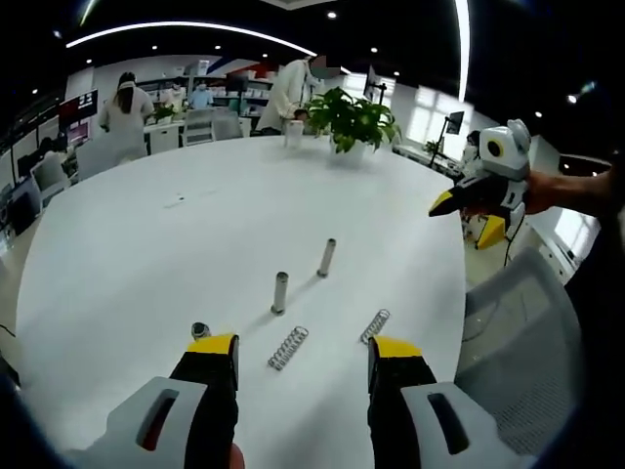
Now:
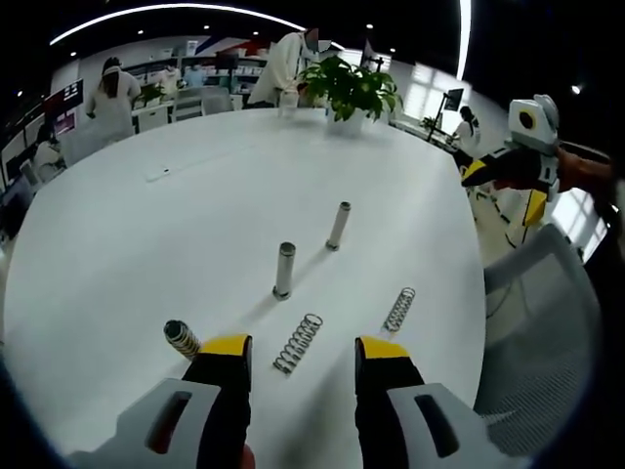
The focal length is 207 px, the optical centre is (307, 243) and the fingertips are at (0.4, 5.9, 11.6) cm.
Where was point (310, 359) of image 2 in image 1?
[298, 360]
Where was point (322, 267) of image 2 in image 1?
[313, 291]
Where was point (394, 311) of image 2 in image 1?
[370, 327]
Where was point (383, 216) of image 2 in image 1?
[372, 247]
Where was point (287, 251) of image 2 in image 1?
[282, 278]
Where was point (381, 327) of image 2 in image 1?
[358, 340]
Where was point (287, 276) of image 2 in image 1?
[282, 297]
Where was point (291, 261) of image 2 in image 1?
[285, 286]
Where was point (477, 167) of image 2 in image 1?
[444, 198]
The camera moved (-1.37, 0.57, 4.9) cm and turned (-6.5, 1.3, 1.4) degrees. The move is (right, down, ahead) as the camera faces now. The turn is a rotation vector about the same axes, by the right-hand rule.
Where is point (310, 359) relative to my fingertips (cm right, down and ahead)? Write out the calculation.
Match in image 1: (298, 360)
Lens distortion: too large to triangulate
Estimated depth ≈ 14.1 cm
Right of the camera ≈ 0.2 cm
Down from the camera ≈ 8.8 cm
From the fingertips = (right, down, depth) − fingertips = (0.2, 8.8, 14.1) − (0.4, 5.9, 11.6) = (-0.2, 2.9, 2.5) cm
Would the fingertips close on that exact spot? no
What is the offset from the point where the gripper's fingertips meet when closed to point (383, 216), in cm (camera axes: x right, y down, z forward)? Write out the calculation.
Match in image 1: (372, 247)
Lens distortion: too large to triangulate
Estimated depth ≈ 30.8 cm
Right of the camera ≈ 11.9 cm
Down from the camera ≈ -4.3 cm
From the fingertips = (right, down, depth) − fingertips = (11.9, -4.3, 30.8) − (0.4, 5.9, 11.6) = (11.5, -10.2, 19.2) cm
Would the fingertips close on that exact spot? no
